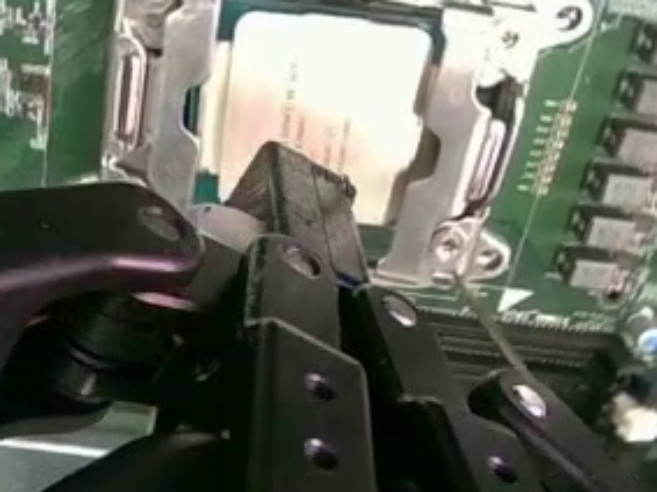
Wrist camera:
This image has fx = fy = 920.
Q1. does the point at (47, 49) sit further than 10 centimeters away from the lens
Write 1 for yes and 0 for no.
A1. 1

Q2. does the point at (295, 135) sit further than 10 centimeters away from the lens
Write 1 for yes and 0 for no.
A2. 1

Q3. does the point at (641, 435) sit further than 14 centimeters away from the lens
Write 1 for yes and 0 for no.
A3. 1

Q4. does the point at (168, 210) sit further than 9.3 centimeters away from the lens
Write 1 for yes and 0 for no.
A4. 1

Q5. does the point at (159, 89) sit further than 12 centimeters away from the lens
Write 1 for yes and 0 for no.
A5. 1

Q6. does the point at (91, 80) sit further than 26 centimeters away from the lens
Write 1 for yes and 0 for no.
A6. 0

